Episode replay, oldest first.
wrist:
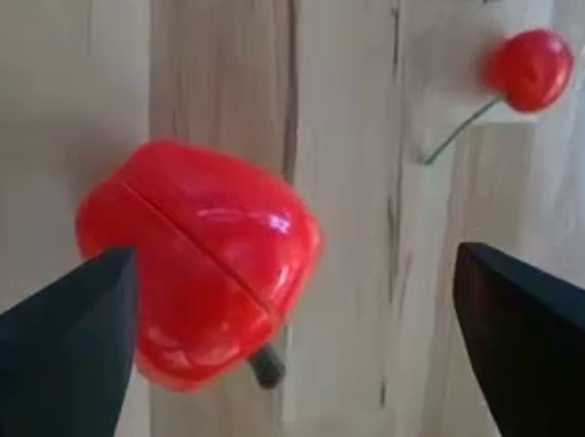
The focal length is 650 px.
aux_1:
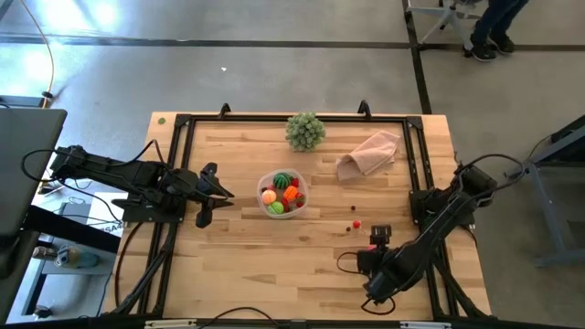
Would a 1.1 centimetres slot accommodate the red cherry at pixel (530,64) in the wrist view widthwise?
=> No.
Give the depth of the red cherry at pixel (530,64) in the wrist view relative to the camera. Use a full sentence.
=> The red cherry at pixel (530,64) in the wrist view appears at a camera distance of 19.2 centimetres.
